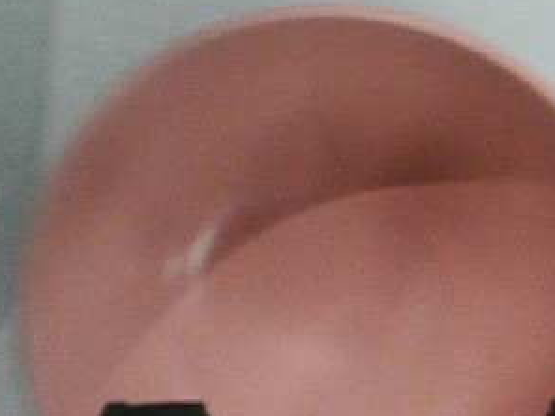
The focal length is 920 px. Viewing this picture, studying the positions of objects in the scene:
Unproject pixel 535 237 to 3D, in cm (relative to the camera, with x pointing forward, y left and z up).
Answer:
(21.7, -6.2, -0.7)

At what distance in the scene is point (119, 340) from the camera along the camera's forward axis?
0.736 feet

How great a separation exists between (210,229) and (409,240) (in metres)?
0.049

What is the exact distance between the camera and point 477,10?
0.830 ft

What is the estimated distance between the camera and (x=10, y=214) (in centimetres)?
25.9

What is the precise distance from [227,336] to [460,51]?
96 millimetres

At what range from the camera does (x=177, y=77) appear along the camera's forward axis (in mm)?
209

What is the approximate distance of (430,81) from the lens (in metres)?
0.213

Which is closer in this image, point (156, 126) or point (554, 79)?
point (156, 126)

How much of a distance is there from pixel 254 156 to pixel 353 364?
0.061 metres

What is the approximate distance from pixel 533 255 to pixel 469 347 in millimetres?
30

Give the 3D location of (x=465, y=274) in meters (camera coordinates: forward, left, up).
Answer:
(0.227, -0.047, -0.017)

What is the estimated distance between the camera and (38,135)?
0.847 feet

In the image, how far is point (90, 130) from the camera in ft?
0.666

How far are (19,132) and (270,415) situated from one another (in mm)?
102

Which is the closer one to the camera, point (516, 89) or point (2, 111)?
point (516, 89)

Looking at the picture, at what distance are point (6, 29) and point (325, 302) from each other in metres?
0.114

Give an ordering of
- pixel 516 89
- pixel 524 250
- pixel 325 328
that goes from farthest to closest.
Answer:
pixel 325 328 > pixel 524 250 > pixel 516 89

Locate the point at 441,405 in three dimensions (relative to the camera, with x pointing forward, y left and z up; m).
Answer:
(0.235, -0.042, -0.051)

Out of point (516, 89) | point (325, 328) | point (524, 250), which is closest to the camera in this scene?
point (516, 89)

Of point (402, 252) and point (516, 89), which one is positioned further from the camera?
point (402, 252)

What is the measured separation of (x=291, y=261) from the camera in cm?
23.5

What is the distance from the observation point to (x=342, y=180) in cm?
23.1
